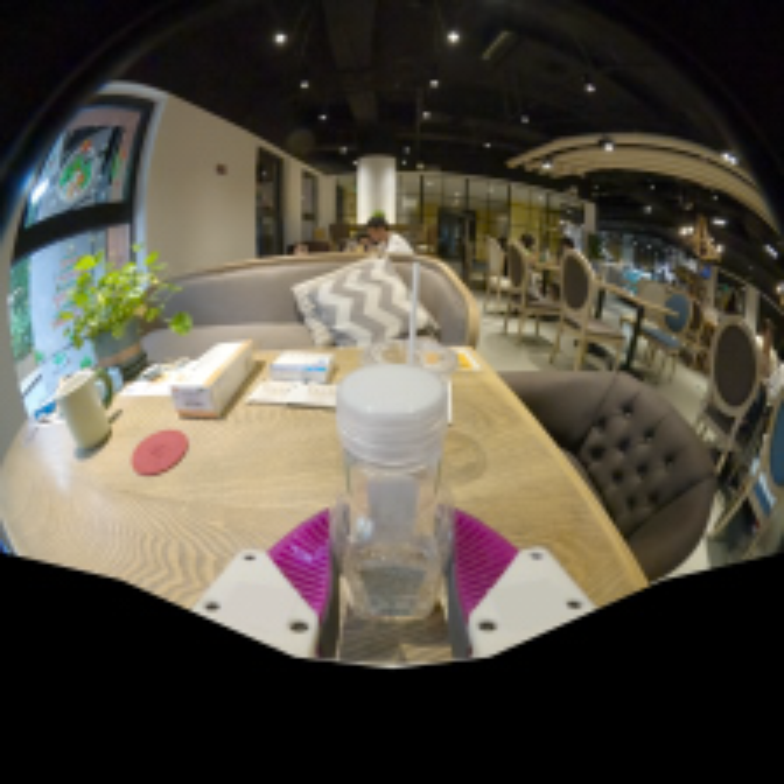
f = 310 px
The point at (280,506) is 0.0 cm above the table.
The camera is 21.4 cm above the table.
